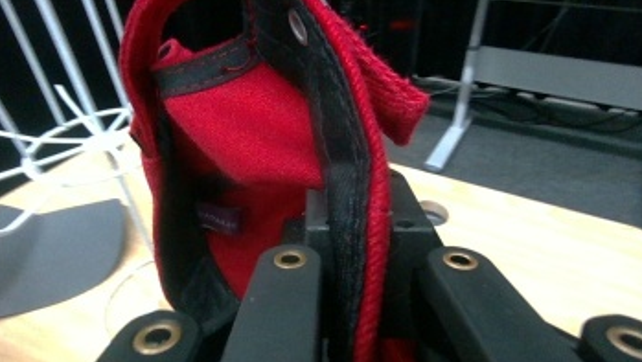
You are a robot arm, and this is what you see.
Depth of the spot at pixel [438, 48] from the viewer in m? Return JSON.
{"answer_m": 2.106}
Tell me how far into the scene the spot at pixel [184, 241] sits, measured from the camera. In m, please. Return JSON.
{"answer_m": 0.142}
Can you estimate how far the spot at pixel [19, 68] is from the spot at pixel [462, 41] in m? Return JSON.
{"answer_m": 1.857}
